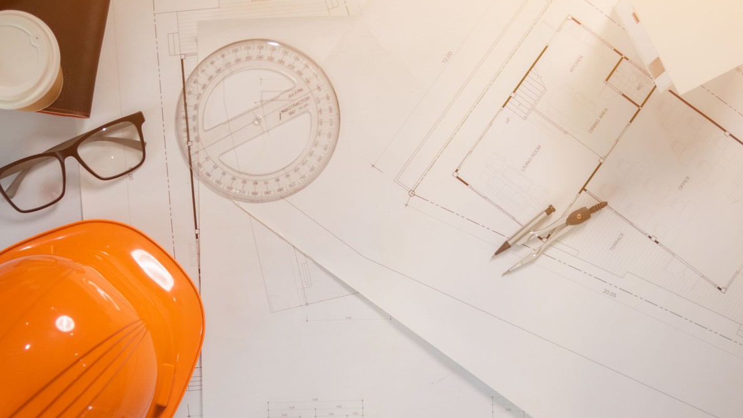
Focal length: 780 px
The maximum extent of the black eyeglasses is roughly 0.139m.
